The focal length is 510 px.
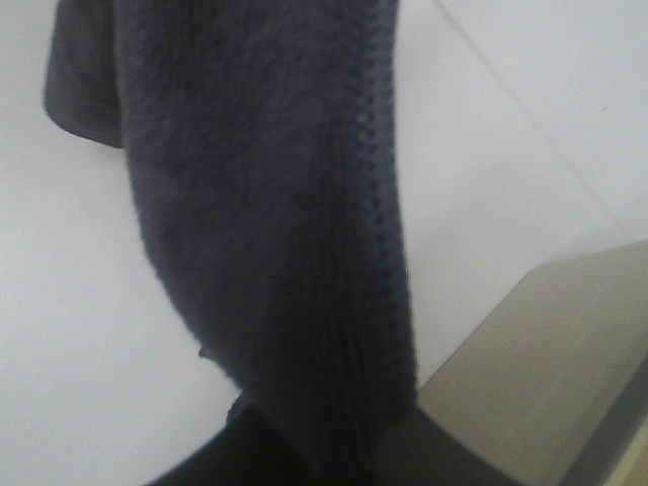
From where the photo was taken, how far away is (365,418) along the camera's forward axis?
0.076 meters

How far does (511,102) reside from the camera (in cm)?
54.6

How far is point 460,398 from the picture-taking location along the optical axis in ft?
1.189

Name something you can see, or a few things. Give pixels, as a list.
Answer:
- towel (264, 201)

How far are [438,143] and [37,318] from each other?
374 mm

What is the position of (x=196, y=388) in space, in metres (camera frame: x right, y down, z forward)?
(-0.093, 0.120, 0.374)

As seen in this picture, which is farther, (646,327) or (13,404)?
(13,404)

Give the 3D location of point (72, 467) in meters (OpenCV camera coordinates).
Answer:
(-0.165, 0.159, 0.335)

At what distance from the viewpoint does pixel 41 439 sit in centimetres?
33.2

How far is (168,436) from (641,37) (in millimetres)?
701

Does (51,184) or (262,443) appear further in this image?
(51,184)

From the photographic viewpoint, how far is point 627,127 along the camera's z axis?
23.76 inches

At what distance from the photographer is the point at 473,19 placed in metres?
0.550

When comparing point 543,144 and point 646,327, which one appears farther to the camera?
point 543,144

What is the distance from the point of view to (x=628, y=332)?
29.7 centimetres

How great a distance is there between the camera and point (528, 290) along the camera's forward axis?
0.464 meters

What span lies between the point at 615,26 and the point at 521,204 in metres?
0.292

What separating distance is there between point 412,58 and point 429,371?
0.303m
